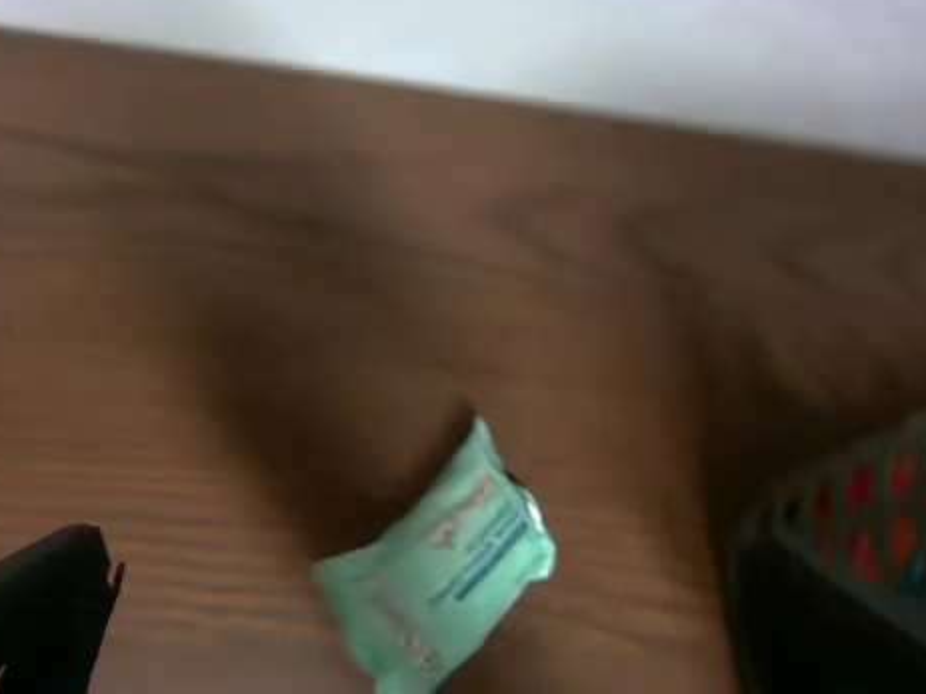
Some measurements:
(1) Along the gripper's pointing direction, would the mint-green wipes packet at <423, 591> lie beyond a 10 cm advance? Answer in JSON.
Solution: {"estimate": true}
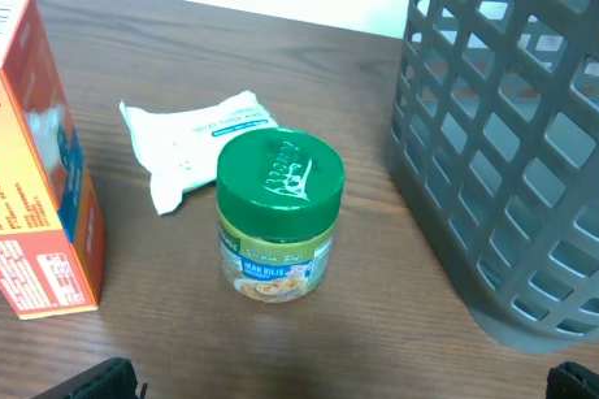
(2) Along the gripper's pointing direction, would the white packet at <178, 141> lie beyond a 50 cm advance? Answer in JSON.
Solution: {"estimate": false}
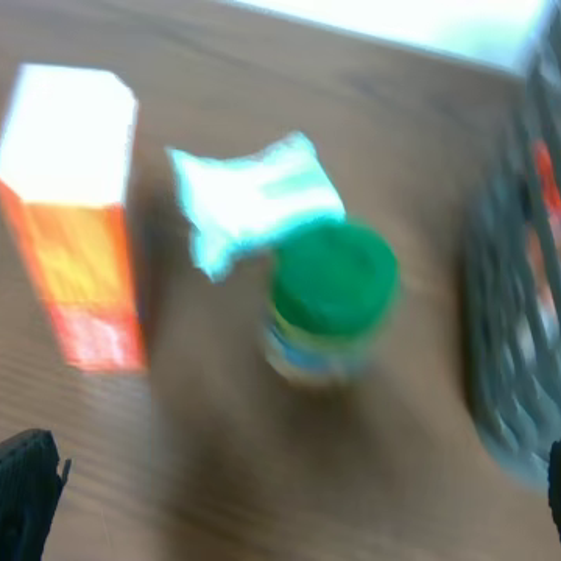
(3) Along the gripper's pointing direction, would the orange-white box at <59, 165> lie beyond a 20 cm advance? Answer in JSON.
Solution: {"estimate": false}
